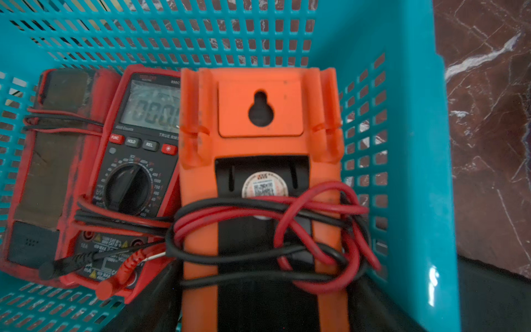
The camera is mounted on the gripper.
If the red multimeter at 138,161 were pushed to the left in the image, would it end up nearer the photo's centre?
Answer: No
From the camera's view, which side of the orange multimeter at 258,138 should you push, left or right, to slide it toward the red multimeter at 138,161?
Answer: Right
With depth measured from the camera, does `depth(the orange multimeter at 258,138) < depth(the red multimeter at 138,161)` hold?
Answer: Yes
